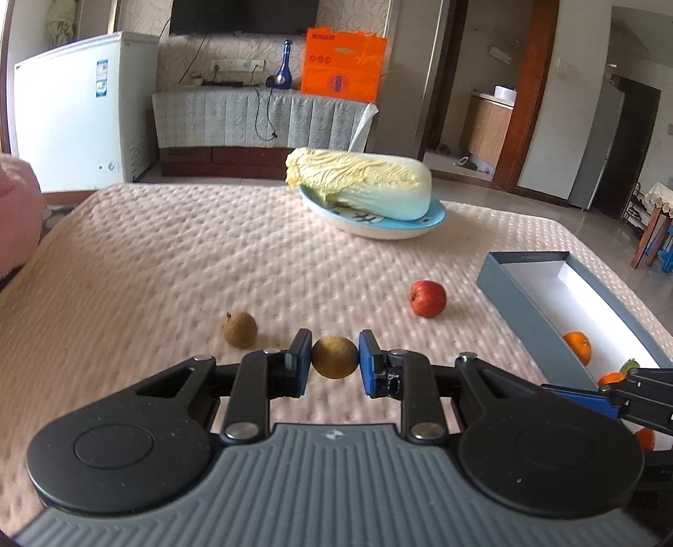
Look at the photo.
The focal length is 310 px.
Q: what is distance of the surface at (458, 64) to the camera
Round it. Write numbers in words.
A: two hundred seventy-eight centimetres
Q: Tell me how far into the scene the surface at (398, 206) sits, measured from the camera. Round it. Write numbers in words.
A: thirty-nine centimetres
Q: What depth would a depth sensor at the camera report for the surface at (459, 16)? Round it. Write numbers in words.
A: two hundred forty-two centimetres
Q: need distance the surface at (458, 64) to the surface at (459, 16)
Round it. Write numbers in words.
A: sixty centimetres
